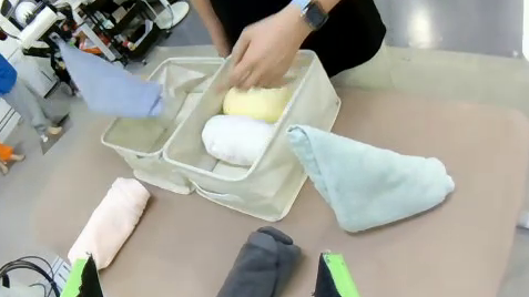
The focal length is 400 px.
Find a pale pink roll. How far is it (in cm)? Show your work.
Pixel: (110, 221)
Edge pixels: (92, 215), (129, 237)
Apparent size = √((129 - 92)² + (237 - 215)²) = 43 px
True size ≈ 9.3 cm
Depth = focal length × true size / apparent size = 400 × 9.3 / 43 = 86.5 cm
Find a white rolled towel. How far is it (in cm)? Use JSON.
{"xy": [234, 137], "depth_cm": 74.8}
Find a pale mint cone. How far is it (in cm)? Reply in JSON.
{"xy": [367, 183], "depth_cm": 52.6}
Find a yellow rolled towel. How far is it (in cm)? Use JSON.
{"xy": [257, 103], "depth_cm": 76.5}
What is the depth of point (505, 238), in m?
0.450
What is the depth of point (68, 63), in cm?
75.0
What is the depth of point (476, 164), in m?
0.538
